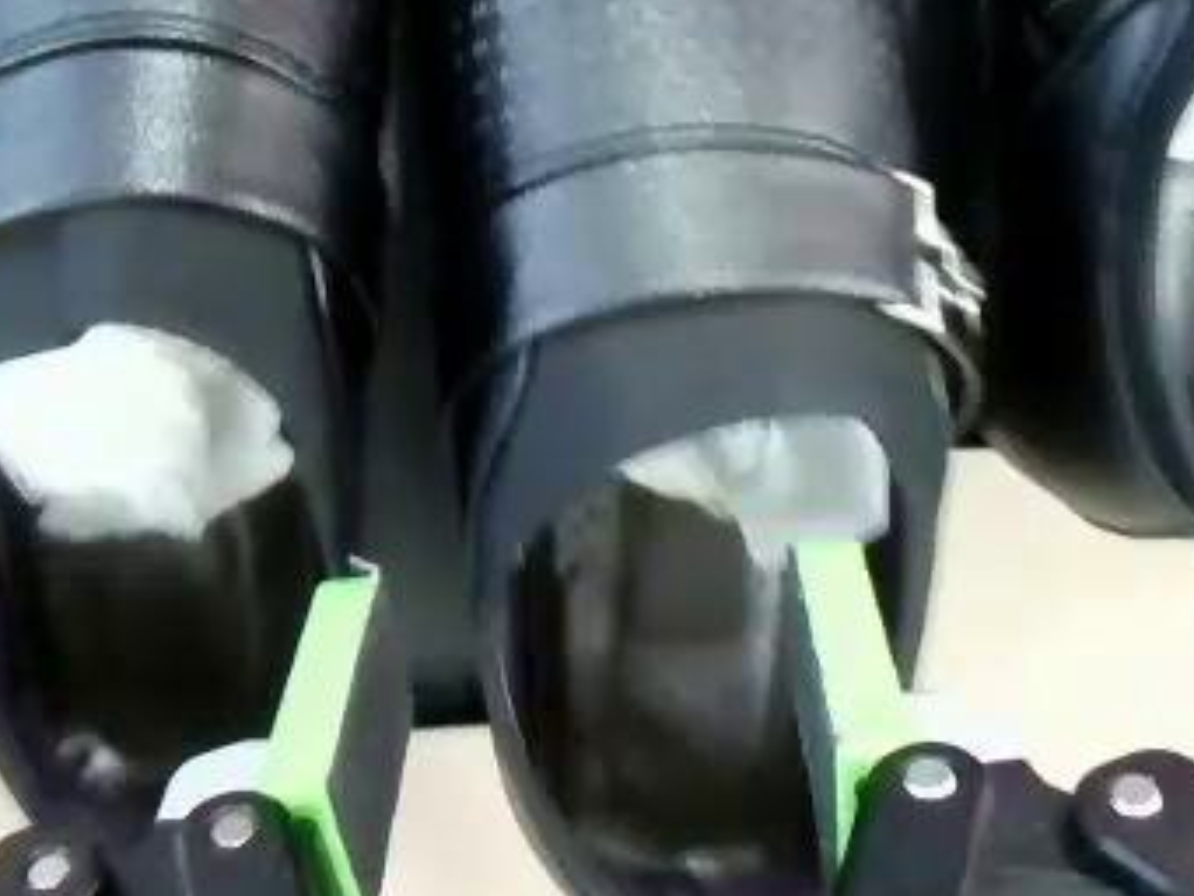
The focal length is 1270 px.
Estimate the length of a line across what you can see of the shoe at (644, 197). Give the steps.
Physical size ≈ 6.4 cm
Edges: (443, 216), (906, 174)
Size in pixels = √((906 − 443)² + (216 − 174)²) = 465 px
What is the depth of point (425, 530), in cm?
26.6
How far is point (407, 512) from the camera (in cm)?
26.4
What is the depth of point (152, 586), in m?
0.223
